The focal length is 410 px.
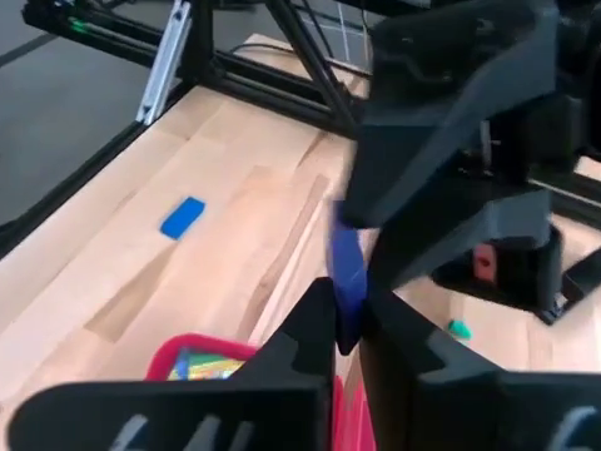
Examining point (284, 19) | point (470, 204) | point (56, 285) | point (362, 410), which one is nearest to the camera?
point (470, 204)

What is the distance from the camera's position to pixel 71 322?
0.329 m

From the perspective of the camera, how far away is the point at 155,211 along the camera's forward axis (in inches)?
16.26

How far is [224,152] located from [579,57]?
398 millimetres

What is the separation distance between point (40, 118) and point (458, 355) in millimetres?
1982

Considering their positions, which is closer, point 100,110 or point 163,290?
point 163,290

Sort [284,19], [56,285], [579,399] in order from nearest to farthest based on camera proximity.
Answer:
[579,399] → [56,285] → [284,19]

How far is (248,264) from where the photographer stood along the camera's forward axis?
0.387m

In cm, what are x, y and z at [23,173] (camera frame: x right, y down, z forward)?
(-99.2, -18.6, 146.5)

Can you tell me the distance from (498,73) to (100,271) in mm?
351

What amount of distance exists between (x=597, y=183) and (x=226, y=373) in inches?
20.71

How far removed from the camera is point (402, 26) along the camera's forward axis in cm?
13.5

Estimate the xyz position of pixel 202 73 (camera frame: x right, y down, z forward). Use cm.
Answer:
(-13.2, -20.5, 54.8)

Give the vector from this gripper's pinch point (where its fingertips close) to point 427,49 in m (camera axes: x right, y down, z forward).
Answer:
(0.026, -0.074, 0.016)

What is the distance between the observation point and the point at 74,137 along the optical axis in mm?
1618

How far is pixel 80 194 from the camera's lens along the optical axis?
41.2 centimetres

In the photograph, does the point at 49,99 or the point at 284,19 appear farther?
the point at 49,99

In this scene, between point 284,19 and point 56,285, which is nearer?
point 56,285

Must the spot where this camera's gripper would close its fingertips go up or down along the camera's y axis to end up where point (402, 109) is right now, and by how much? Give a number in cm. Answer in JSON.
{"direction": "up", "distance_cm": 5.2}

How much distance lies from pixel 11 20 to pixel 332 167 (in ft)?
7.976

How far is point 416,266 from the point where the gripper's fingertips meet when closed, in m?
0.029

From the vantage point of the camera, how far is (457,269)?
0.171 meters

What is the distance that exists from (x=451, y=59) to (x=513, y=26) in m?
0.020

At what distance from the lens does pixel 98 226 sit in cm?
39.2

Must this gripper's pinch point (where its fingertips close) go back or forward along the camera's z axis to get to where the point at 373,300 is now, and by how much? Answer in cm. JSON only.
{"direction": "back", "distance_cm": 2.0}

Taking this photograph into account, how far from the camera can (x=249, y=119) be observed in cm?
52.8

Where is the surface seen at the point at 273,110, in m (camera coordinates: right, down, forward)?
(-0.036, -0.154, 0.546)
